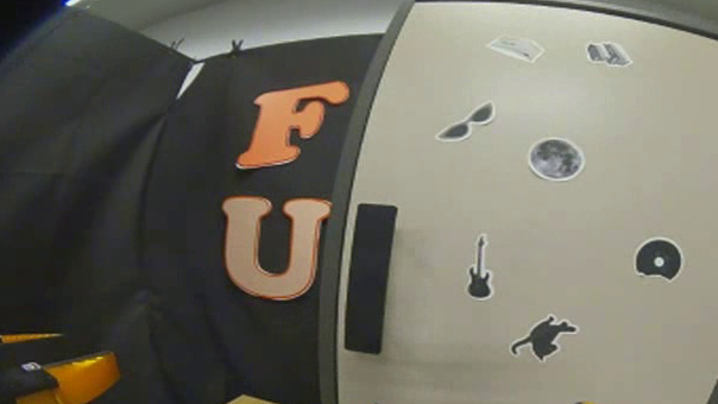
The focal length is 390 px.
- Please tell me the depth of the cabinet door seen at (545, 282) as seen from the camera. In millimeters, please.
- Its depth is about 205 mm.
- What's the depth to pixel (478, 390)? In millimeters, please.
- Roughly 203 mm.
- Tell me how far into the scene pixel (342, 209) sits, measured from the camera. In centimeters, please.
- The depth is 26.0 cm.
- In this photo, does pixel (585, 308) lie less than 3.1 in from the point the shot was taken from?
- No.
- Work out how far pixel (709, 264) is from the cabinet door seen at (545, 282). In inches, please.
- Just about 4.8 in.
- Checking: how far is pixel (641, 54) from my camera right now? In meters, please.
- Its depth is about 0.221 m.
